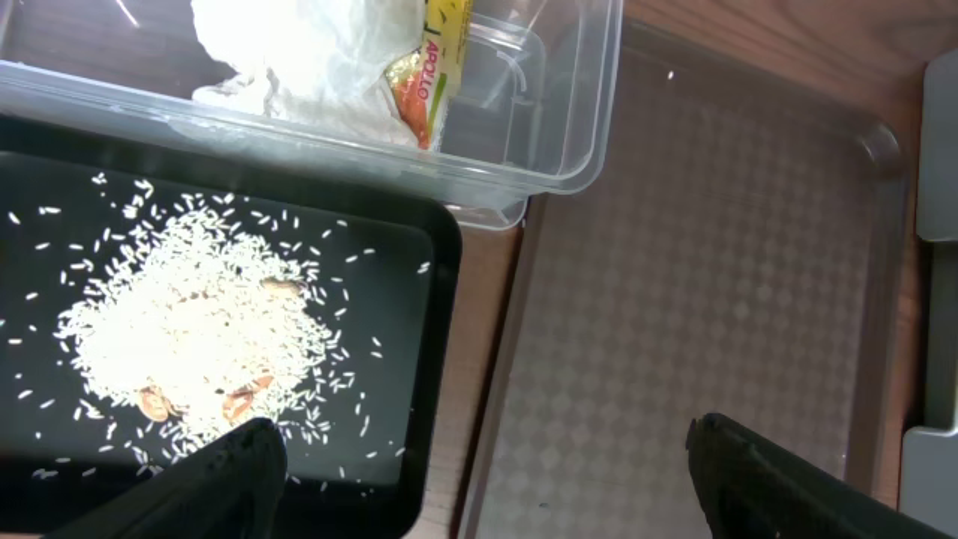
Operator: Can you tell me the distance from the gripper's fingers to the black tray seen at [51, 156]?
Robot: 30.5 centimetres.
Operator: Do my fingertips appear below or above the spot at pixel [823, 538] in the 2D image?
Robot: Above.
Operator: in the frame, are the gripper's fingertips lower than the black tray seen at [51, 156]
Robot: Yes.
